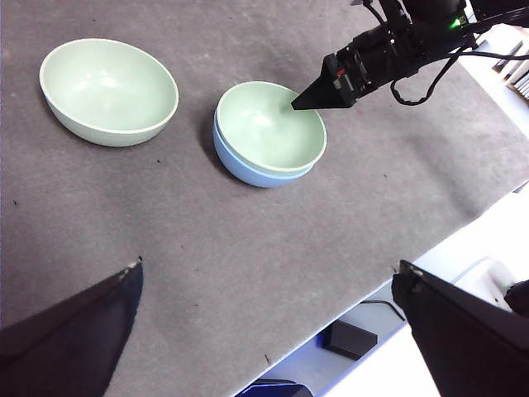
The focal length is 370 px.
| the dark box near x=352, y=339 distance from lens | 132.1 centimetres |
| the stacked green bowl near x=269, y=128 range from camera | 52.2 centimetres |
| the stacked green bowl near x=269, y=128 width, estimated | 13.8 centimetres |
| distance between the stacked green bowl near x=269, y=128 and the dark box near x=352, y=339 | 103.4 centimetres |
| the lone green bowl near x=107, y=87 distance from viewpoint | 45.7 centimetres |
